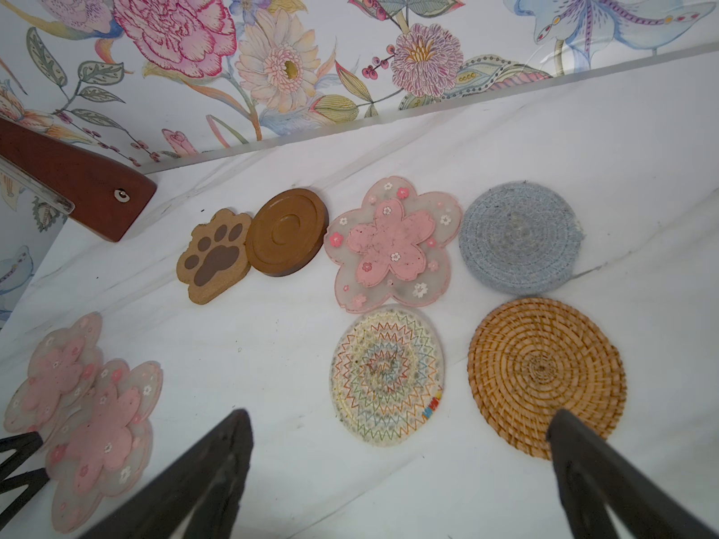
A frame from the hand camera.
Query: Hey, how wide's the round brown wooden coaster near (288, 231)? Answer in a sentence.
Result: The real width of the round brown wooden coaster near (288, 231) is roughly 10.9 cm.
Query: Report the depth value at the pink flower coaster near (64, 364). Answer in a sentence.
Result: From the look of it, the pink flower coaster near (64, 364) is 40.0 cm from the camera.
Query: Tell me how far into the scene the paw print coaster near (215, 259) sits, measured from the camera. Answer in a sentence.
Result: In this image, the depth of the paw print coaster near (215, 259) is roughly 38.6 cm.
